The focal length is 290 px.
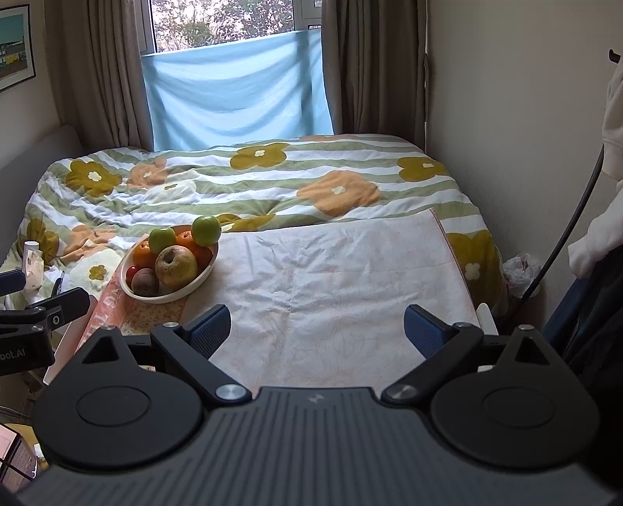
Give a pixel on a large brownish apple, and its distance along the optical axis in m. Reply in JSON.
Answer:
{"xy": [176, 266], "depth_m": 0.413}

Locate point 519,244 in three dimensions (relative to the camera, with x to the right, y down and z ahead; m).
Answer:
(0.721, 0.014, 0.837)

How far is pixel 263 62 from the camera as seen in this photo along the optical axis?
1414 millimetres

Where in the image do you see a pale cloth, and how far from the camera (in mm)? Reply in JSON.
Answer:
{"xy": [331, 280], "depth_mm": 459}

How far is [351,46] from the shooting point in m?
1.268

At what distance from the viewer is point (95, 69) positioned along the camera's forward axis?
107.8cm

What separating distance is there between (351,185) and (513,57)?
78.1 centimetres

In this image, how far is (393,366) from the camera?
13.20 inches

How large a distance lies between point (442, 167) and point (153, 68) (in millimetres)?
1685

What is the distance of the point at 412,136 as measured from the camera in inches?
61.09

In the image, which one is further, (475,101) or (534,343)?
(475,101)

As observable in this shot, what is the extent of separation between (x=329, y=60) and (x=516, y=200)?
44.52 inches

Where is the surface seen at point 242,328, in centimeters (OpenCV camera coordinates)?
(-10.4, 12.7, 39.4)

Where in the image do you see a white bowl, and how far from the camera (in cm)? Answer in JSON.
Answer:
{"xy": [203, 278], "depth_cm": 44.2}

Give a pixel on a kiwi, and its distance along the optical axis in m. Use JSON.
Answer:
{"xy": [145, 281], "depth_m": 0.415}

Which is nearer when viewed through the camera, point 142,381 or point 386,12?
point 142,381

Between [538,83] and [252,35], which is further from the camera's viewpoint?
[252,35]

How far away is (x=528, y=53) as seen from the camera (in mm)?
580

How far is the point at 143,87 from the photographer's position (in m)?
1.320

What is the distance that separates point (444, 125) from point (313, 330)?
1.280m

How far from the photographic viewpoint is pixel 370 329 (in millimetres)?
383
